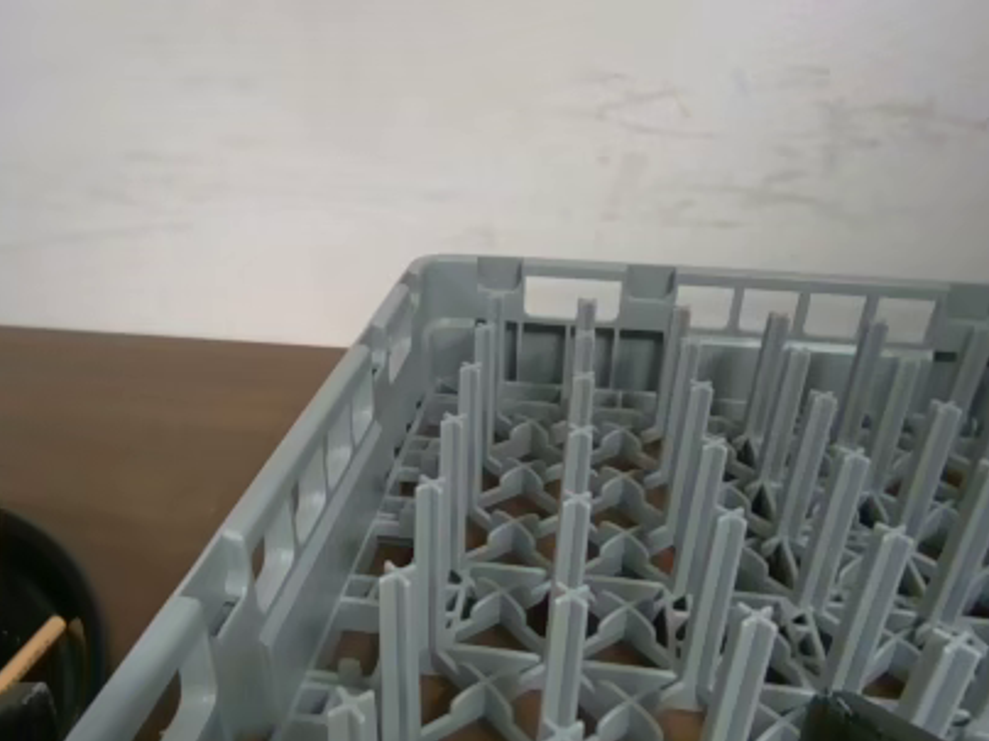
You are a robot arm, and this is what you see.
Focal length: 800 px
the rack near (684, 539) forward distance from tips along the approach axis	8.9 inches
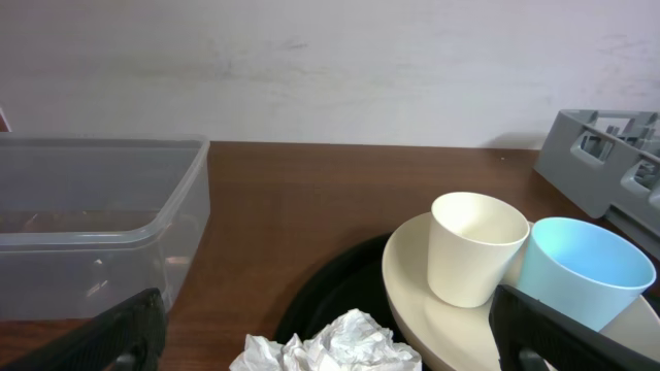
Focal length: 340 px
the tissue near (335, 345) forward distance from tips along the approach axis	2.9 inches
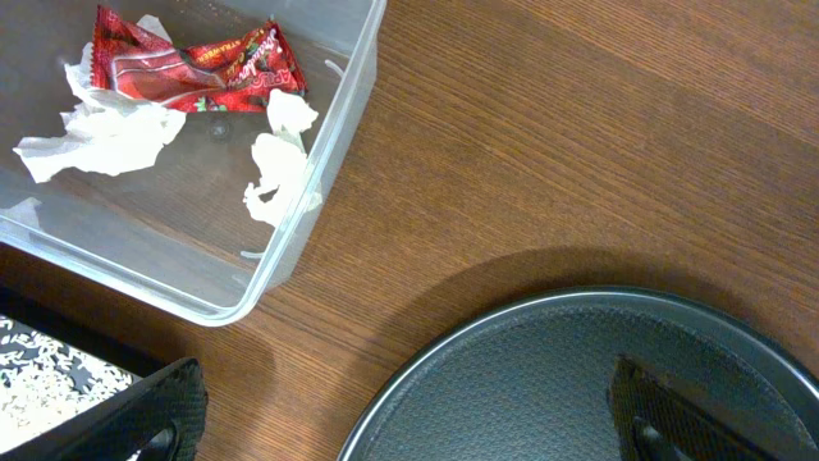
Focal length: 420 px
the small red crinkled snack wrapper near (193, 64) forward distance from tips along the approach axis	8.4 inches
